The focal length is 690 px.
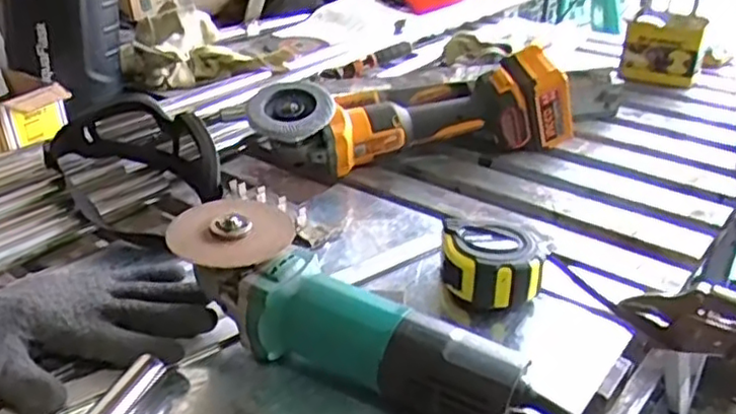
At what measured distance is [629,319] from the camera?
531 millimetres

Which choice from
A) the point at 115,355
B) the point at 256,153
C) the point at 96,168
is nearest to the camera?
the point at 115,355

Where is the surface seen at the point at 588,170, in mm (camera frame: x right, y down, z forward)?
(251, -41, 784)

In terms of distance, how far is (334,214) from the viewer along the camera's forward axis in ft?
2.315

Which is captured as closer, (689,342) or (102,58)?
(689,342)

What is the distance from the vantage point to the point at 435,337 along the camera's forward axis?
43.9cm

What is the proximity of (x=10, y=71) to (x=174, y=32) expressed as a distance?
22.2cm

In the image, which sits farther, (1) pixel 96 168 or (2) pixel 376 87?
(2) pixel 376 87

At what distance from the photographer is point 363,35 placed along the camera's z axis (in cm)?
118.5

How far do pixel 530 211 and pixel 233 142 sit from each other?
0.369 m

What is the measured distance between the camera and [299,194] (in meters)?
0.747

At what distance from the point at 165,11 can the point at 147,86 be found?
0.130 meters

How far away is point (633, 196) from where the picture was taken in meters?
0.747

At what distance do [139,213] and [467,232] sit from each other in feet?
1.108

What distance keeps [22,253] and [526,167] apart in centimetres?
53.7

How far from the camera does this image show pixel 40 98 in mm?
763

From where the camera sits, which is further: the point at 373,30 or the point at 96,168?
the point at 373,30

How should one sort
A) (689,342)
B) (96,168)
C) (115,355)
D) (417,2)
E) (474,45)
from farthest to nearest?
(417,2), (474,45), (96,168), (689,342), (115,355)

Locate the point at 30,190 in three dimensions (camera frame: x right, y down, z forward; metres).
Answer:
(-0.329, -0.016, 0.671)

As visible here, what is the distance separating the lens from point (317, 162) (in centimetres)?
75.2

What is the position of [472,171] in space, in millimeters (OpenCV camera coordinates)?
(122, -41, 802)

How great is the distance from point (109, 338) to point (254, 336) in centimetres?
10.0

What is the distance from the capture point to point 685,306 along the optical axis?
0.525 metres
